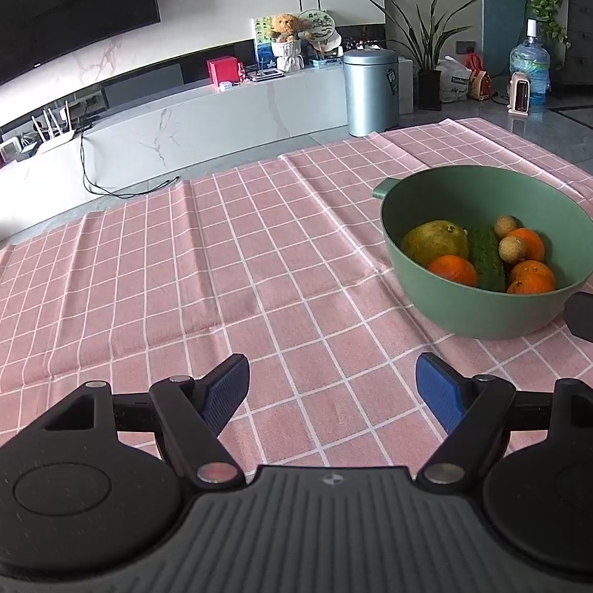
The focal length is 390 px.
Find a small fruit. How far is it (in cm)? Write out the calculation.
Pixel: (449, 267)
Edge pixels: (432, 261), (477, 276)
Apparent span = sqrt((477 - 432)**2 + (276 - 261)**2) = 47 px
True span ~ 3.6 cm
Distance from the camera = focal length * true span / apparent span = 390 * 3.6 / 47 = 29.9 cm
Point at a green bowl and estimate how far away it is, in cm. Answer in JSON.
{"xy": [469, 197], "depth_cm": 38.7}
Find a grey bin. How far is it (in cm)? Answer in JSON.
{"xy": [371, 71], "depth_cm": 149.2}
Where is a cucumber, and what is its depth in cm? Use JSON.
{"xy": [483, 242], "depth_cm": 34.6}
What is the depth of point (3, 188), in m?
1.258
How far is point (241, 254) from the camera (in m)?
0.424
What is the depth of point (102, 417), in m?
0.070
